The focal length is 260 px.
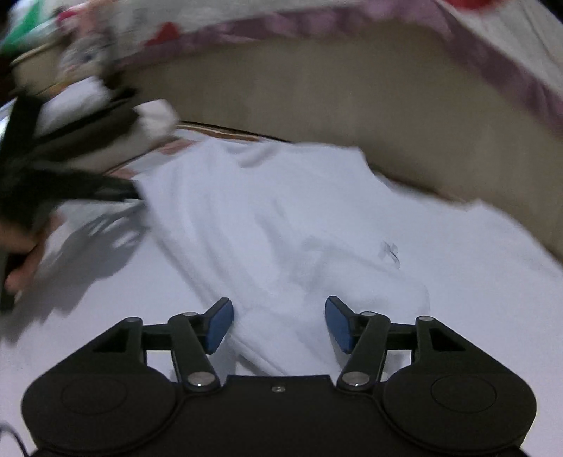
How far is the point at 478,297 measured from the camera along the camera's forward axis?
0.165 meters

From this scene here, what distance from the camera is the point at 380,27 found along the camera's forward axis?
216mm

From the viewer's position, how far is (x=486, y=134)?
217mm

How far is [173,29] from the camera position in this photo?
0.376 meters

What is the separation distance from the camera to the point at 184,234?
0.205 metres

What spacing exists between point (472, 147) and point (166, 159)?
1.398ft

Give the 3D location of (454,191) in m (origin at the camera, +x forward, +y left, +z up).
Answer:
(0.283, -0.228, 0.064)

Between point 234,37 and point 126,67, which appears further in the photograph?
point 126,67

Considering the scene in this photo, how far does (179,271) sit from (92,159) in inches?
11.55

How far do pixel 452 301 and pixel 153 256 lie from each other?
0.799 feet

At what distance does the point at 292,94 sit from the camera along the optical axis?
352 mm

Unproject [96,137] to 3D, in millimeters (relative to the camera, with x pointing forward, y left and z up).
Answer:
(313, 281, 159)

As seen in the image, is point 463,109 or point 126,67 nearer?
point 463,109

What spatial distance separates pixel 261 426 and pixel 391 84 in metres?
0.345

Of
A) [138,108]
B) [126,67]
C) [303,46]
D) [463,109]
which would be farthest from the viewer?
[126,67]

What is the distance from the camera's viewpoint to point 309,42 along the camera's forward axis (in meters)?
0.283

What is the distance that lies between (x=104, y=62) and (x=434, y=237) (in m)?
0.908

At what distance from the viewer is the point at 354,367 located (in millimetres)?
60

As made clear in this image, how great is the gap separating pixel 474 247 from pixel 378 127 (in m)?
0.195

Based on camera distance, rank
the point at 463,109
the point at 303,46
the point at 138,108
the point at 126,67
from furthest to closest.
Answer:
the point at 126,67, the point at 138,108, the point at 303,46, the point at 463,109

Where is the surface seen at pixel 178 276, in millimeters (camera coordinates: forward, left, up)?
(191, 76, -27)

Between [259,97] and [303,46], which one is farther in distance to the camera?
[259,97]

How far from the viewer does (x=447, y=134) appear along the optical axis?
0.828 feet
